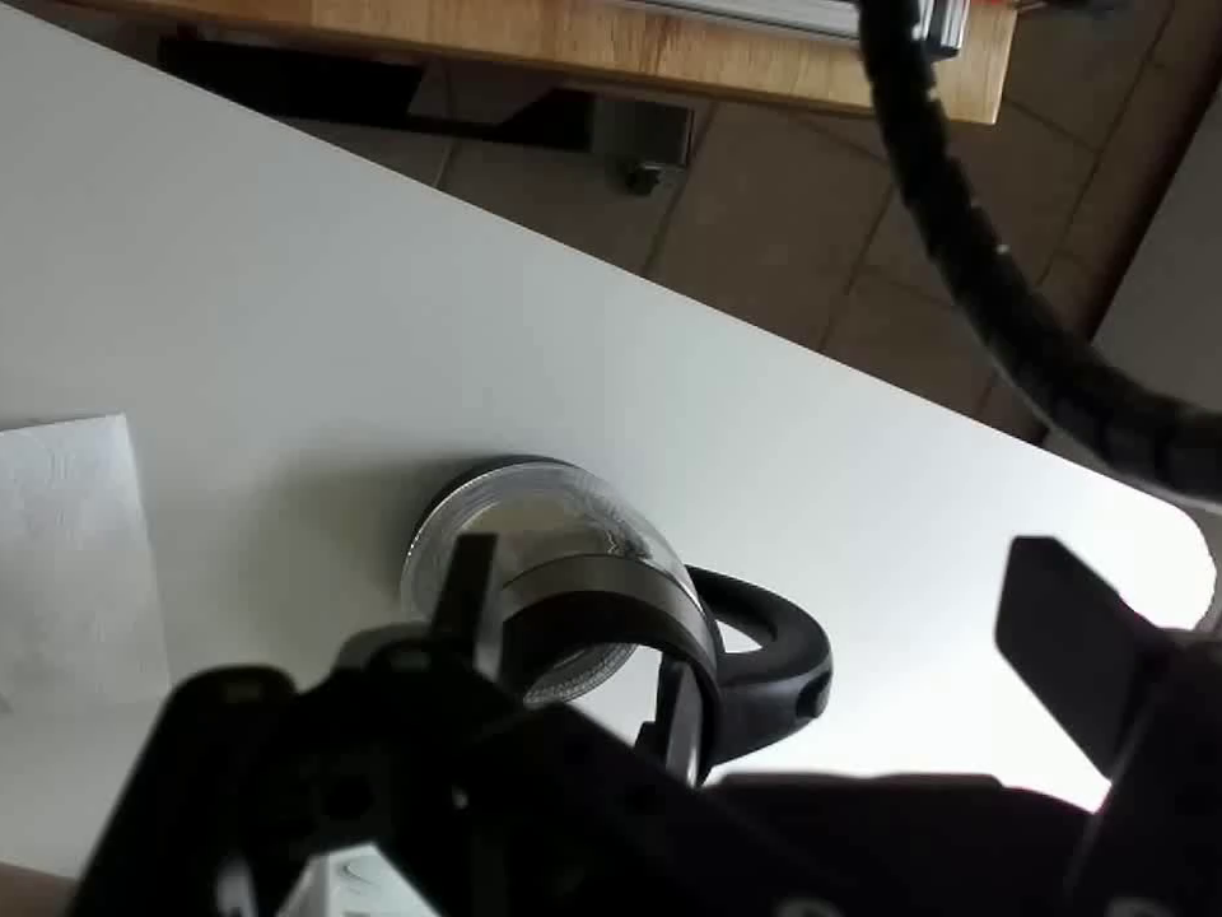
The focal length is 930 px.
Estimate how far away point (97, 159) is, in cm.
50.2
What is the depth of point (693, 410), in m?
0.613
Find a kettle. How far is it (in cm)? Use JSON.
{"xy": [600, 596], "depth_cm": 41.3}
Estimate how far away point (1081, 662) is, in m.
0.134
